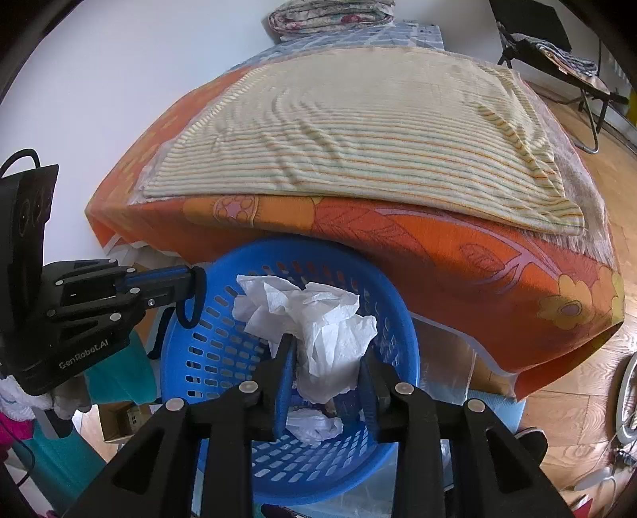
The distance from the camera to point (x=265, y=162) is 22 cm.
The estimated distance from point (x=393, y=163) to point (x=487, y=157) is 9 cm.
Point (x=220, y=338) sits 30 cm from the camera.
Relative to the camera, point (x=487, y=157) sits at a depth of 16 cm.
